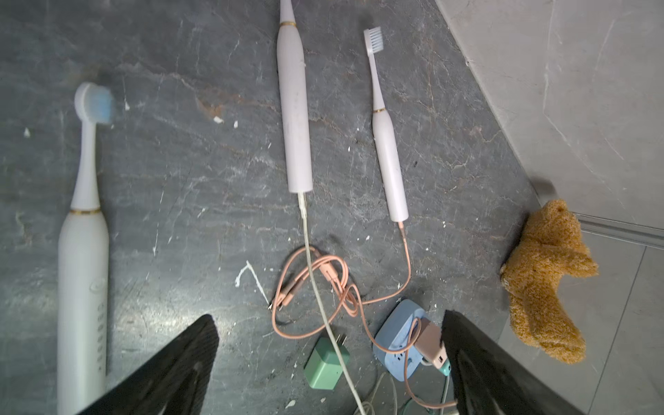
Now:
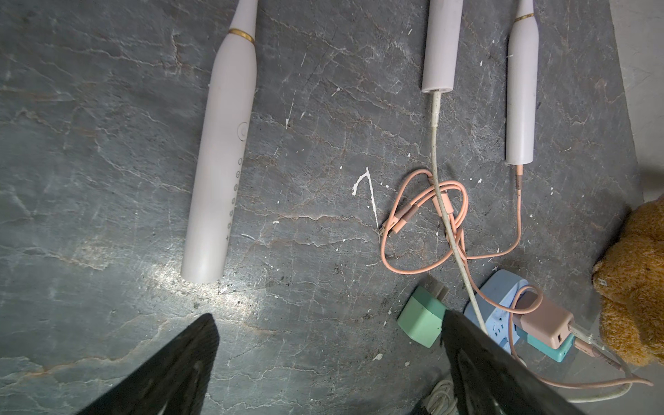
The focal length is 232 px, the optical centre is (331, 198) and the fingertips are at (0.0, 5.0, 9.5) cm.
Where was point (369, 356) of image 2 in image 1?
[281, 406]
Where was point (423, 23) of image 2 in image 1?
[281, 136]
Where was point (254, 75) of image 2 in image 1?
[104, 237]
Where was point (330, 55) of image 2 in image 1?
[189, 186]
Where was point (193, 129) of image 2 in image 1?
[52, 284]
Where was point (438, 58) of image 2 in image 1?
[294, 170]
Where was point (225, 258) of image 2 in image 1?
[104, 377]
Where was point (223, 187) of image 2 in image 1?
[84, 335]
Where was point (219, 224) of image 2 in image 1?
[86, 364]
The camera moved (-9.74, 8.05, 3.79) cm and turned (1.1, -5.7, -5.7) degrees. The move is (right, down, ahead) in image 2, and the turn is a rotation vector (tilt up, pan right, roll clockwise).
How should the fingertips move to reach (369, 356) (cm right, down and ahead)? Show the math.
Match in image 1: (281, 406)
Lens distortion: small
Without the rotation = (281, 406) rotated by (-1.1, 5.7, 5.7) degrees = (284, 405)
Parallax in x = 284 - 369 = -85 px
Pixels from centre = 284 - 331 = -47 px
Depth = (focal length * move right - pixels from centre * move ahead) / parallax = (232 * (-9.74) - (-47) * 3.79) / (-85) = (-2259.68 - (-178.13)) / (-85) = -2081.55 / (-85) = 24.5 cm
Right of the camera ≈ 4.0 cm
Down from the camera ≈ 15.6 cm
From the fingertips = (right, down, depth) - fingertips = (4.0, 15.6, 24.5) - (0.0, 5.0, 9.5) = (4.0, 10.6, 15.0) cm
Would closing now pinch that exact spot? no
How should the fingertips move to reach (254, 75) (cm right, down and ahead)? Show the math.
Match in image 1: (104, 237)
Lens distortion: small
Without the rotation = (104, 237) rotated by (-1.1, 5.7, 5.7) degrees = (142, 218)
Parallax in y = 218 - 75 = 143 px
Pixels from centre = 218 - 198 = 20 px
Depth = (focal length * move down - pixels from centre * move ahead) / parallax = (232 * 8.05 - 20 * 3.79) / 143 = (1867.6 - 75.8) / 143 = 1791.8 / 143 = 12.5 cm
Right of the camera ≈ -4.2 cm
Down from the camera ≈ -6.2 cm
From the fingertips = (right, down, depth) - fingertips = (-4.2, -6.2, 12.5) - (0.0, 5.0, 9.5) = (-4.2, -11.2, 3.0) cm
Would closing now pinch that exact spot? no
